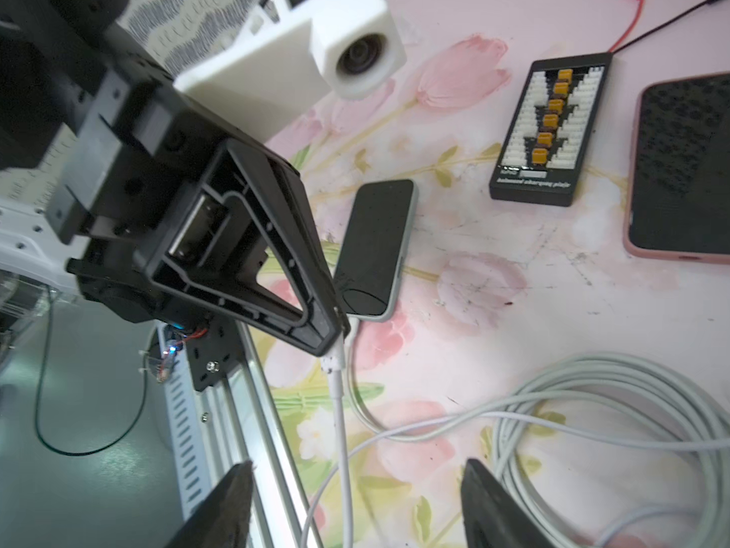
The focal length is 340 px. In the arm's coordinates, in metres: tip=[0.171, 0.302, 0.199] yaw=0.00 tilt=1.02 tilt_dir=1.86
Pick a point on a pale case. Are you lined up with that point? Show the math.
Pale case: pixel (376, 248)
Where the gripper would land, going straight down: (461, 486)
Error right in the picture ≈ -0.055 m
Error up in the picture ≈ 0.200 m
Picture right, in the arm's axes = (cos(yaw), sin(yaw)) = (cos(0.00), sin(0.00)) = (1.000, 0.000)
Picture up, in the arm's axes = (-sin(yaw), cos(yaw)) = (0.000, 1.000)
Move = error right × picture right + error up × picture up = -0.055 × (1.000, 0.000) + 0.200 × (0.000, 1.000) = (-0.055, 0.200) m
New position = tip + move = (0.171, 0.302) + (-0.055, 0.200) = (0.116, 0.502) m
Length of the move = √((-0.055)² + 0.200²) = 0.207 m
Lined up (within 0.02 m)? 0.207 ≥ 0.02, so no
